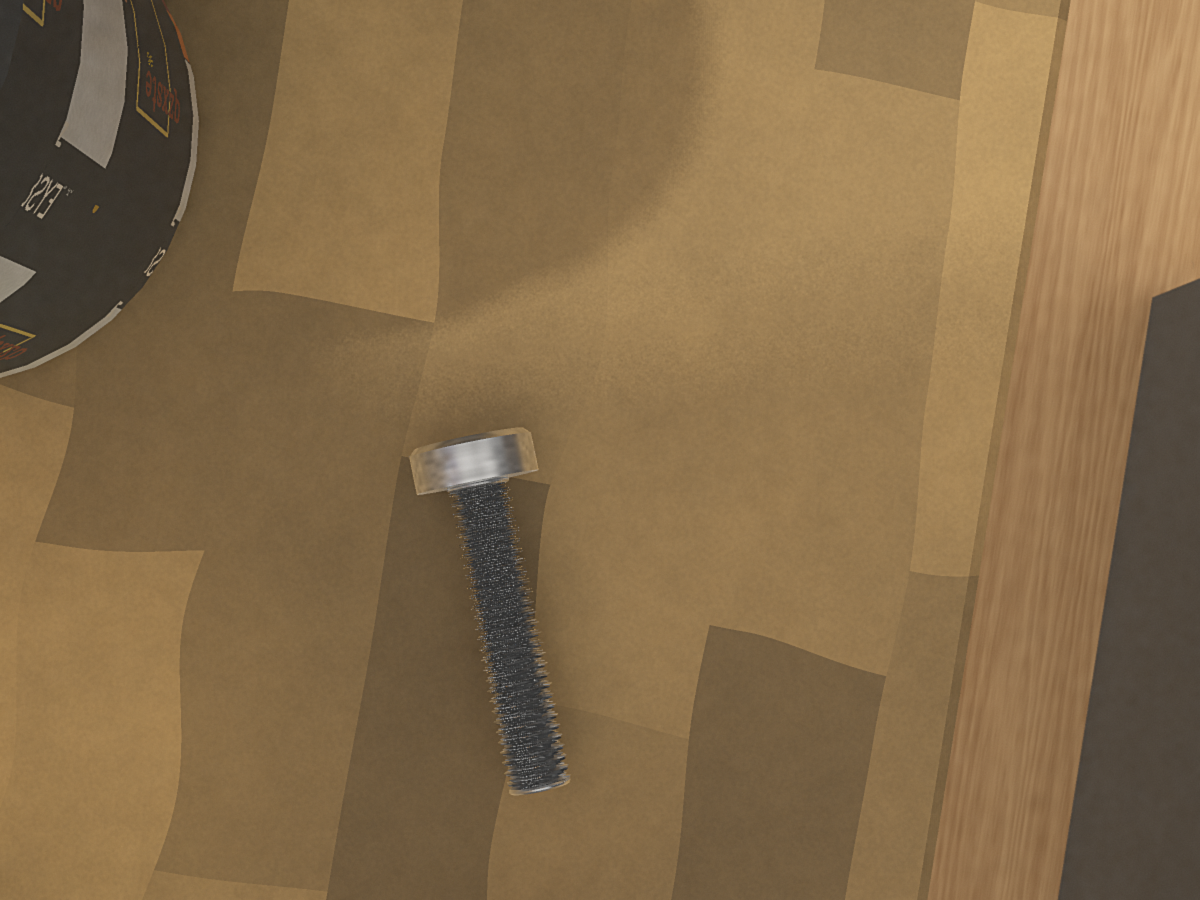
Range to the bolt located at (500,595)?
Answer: 29 cm.
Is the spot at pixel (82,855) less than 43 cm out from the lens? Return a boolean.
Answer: True
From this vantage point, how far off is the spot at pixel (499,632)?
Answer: 29 cm.
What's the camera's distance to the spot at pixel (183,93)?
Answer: 29 cm.
